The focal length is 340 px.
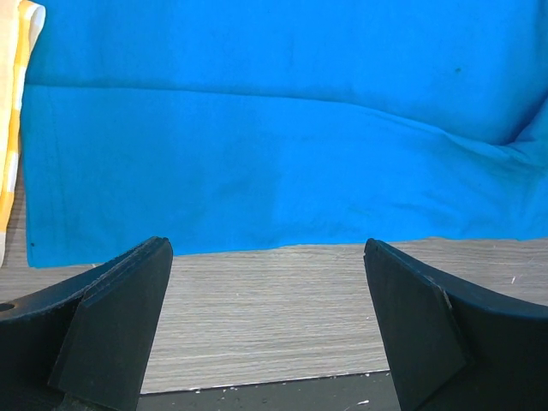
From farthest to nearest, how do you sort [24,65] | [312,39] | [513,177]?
1. [513,177]
2. [312,39]
3. [24,65]

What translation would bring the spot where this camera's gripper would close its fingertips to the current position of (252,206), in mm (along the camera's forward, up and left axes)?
(120, 19, 15)

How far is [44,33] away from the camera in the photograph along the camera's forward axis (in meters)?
0.211

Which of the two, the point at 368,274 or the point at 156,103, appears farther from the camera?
the point at 156,103

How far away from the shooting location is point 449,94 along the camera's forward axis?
0.316 m

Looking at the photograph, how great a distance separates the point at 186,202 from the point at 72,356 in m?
0.181

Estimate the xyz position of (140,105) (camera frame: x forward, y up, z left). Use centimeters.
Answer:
(23.5, 7.1, 9.4)

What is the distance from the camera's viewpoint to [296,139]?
0.274 m

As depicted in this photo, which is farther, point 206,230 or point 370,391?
point 370,391

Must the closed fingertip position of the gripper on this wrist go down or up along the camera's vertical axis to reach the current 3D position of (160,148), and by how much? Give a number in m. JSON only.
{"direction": "up", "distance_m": 0.061}

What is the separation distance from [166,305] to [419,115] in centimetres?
27.5

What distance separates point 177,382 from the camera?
0.272 m

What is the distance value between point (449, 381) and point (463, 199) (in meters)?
0.298

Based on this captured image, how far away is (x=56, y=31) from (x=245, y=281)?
219 millimetres

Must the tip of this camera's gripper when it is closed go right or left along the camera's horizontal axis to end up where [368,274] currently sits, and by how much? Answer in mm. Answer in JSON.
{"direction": "right", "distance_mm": 45}

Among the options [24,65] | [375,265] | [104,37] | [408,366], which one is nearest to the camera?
[408,366]

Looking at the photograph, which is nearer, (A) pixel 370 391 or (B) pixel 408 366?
(B) pixel 408 366

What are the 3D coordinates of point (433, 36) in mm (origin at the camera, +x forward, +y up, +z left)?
(302, 155, -144)

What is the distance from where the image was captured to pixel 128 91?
23.1cm

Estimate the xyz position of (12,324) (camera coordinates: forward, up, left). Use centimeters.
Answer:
(5.9, -2.1, 4.7)

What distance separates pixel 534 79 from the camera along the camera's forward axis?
13.57 inches

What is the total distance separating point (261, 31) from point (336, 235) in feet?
0.576

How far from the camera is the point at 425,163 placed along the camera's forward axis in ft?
1.037

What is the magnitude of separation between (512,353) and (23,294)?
27.6 cm

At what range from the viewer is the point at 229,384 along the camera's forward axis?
11.27 inches

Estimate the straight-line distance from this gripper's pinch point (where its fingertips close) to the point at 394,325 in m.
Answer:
0.060

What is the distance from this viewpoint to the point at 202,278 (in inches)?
10.52
